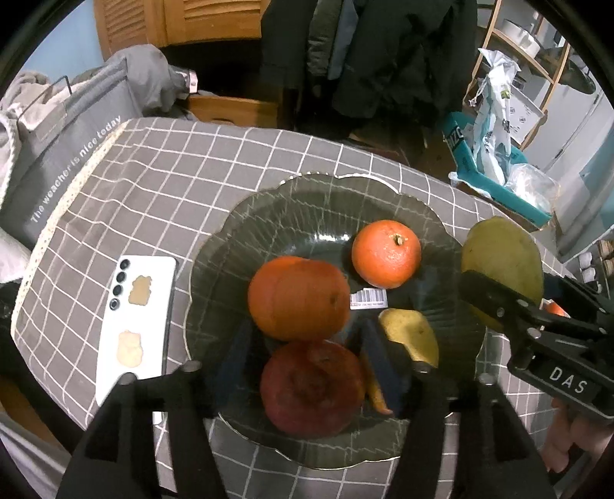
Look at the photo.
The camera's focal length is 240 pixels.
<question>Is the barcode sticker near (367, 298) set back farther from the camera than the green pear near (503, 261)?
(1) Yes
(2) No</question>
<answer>1</answer>
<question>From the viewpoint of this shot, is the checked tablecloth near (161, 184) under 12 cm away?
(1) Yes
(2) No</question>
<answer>2</answer>
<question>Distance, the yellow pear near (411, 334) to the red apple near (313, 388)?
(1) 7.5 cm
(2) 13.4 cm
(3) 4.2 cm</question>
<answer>1</answer>
